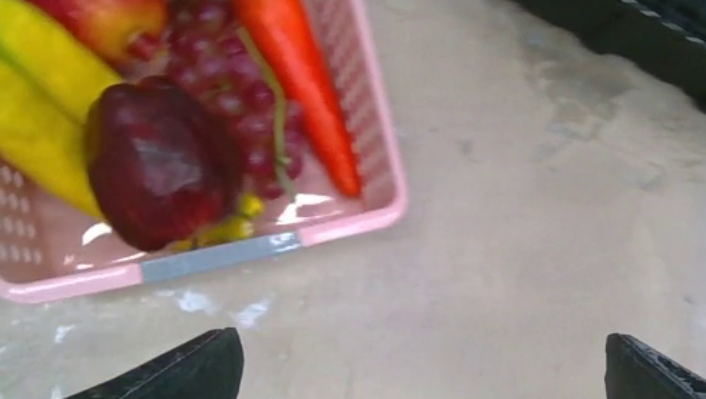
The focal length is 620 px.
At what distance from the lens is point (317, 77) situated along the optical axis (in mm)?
407

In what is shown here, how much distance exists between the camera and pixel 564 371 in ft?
1.456

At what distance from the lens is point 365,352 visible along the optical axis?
0.420m

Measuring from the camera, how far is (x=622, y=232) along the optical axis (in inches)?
18.49

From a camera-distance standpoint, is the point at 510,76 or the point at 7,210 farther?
the point at 510,76

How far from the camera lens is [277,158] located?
373 millimetres

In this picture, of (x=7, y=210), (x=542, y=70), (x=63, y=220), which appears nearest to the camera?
(x=7, y=210)

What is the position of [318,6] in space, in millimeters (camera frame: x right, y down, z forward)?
(-21, -129, 432)

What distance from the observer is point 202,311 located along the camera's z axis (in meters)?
0.407

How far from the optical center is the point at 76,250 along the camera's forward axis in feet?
1.292

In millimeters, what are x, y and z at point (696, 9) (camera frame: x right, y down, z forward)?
(218, -122, 370)

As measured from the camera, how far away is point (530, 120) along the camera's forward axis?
1.538 ft

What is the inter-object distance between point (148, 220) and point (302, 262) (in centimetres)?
12.6

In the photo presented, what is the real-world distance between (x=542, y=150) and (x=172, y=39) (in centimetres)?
26.8

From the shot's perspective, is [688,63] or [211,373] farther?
[688,63]

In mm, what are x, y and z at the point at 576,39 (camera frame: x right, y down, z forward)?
(181, -130, 486)

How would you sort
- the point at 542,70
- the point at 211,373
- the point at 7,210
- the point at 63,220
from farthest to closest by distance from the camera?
the point at 542,70 → the point at 63,220 → the point at 7,210 → the point at 211,373

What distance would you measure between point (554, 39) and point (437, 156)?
142 mm

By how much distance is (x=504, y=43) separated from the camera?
474 mm

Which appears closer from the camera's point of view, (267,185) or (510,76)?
(267,185)

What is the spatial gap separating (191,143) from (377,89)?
10.7 centimetres

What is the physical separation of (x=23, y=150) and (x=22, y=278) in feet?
0.212

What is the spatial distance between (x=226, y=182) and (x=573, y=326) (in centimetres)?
28.0
